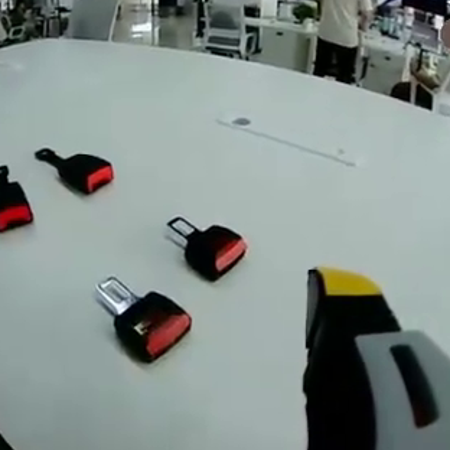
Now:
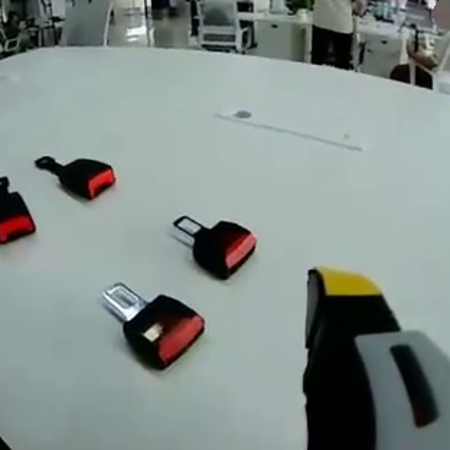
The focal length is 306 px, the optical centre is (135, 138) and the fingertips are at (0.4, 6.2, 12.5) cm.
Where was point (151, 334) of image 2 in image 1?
[141, 328]
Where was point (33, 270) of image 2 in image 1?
[30, 261]
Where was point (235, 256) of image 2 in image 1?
[225, 259]
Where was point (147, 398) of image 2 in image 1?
[135, 393]
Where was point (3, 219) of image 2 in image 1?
[2, 208]
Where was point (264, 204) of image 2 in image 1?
[259, 209]
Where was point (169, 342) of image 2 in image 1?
[157, 337]
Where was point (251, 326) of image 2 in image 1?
[237, 327]
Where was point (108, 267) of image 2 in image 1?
[102, 262]
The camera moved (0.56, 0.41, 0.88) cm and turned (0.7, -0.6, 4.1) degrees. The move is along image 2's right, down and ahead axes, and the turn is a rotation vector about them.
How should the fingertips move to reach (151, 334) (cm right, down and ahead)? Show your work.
Match in image 1: (141, 328)
Lens distortion: too large to triangulate
Depth by eye ≈ 18.6 cm
Right of the camera ≈ 1.2 cm
Down from the camera ≈ 14.0 cm
From the fingertips = (right, down, depth) - fingertips = (1.2, 14.0, 18.6) - (0.4, 6.2, 12.5) = (0.8, 7.8, 6.1) cm
Between the fingers? no
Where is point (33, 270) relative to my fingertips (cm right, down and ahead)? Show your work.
Match in image 1: (30, 261)
Lens distortion: too large to triangulate
Depth by eye ≈ 28.1 cm
Right of the camera ≈ -10.4 cm
Down from the camera ≈ 13.6 cm
From the fingertips = (right, down, depth) - fingertips = (-10.4, 13.6, 28.1) - (0.4, 6.2, 12.5) = (-10.8, 7.4, 15.6) cm
Between the fingers? no
